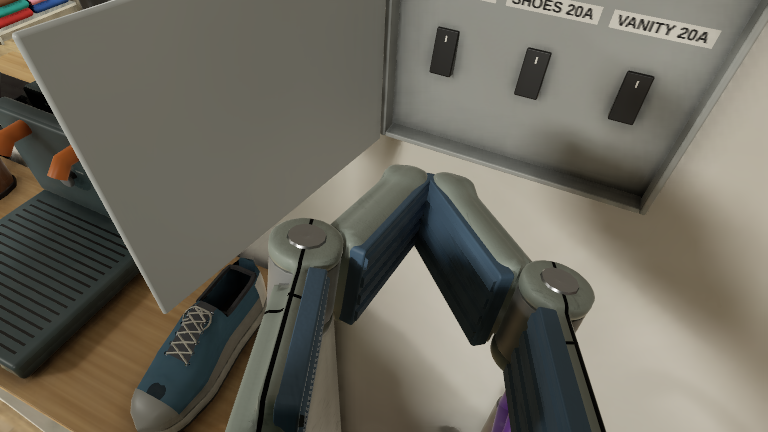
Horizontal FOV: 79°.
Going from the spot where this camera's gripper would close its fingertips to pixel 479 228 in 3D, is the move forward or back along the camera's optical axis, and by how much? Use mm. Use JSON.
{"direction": "back", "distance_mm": 20}

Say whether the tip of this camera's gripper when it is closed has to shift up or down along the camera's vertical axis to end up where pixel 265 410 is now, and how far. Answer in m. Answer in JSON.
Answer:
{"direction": "down", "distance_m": 0.026}

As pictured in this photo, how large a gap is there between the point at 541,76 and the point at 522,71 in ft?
0.052

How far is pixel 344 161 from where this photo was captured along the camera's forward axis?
435 millimetres

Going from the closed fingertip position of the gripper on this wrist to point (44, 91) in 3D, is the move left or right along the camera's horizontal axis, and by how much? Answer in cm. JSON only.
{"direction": "left", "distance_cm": 15.5}

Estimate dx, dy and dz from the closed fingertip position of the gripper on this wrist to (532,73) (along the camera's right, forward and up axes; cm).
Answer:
(11.3, 25.9, 11.9)

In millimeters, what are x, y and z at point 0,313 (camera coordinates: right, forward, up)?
(-613, 743, -156)

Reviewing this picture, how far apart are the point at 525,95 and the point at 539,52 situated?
36mm

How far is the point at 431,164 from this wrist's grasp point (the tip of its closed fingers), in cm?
43.7

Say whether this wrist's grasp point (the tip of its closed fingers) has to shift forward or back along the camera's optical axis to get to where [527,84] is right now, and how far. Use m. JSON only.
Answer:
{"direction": "forward", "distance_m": 0.264}

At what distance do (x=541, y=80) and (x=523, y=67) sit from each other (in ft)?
0.060

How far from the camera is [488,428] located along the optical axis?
2.214 feet

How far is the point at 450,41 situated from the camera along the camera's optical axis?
39.9 cm

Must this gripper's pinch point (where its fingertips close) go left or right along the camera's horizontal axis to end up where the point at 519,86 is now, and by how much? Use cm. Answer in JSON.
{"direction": "right", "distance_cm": 10.5}

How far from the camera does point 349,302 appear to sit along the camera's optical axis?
102mm

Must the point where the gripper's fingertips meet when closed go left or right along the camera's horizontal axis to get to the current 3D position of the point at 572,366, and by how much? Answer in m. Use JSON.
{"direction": "right", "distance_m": 0.021}

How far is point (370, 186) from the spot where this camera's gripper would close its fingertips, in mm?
502

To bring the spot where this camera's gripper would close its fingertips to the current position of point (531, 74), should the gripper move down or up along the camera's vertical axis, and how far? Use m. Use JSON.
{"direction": "up", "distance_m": 0.119}

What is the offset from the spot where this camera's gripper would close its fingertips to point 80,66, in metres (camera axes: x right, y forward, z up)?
(-0.144, 0.078, 0.067)

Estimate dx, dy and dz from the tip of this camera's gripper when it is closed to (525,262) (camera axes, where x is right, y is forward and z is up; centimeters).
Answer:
(2.0, -2.7, -0.9)
